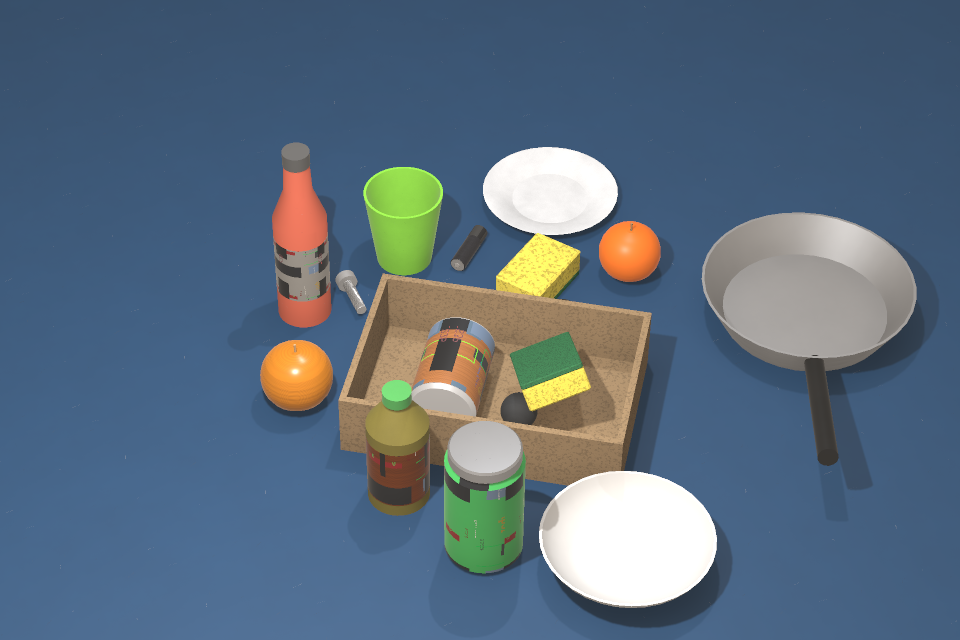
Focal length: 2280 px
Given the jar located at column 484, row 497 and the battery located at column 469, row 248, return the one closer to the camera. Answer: jar
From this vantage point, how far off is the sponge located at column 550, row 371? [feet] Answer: 7.8
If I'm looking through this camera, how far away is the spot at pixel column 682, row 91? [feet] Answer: 9.4
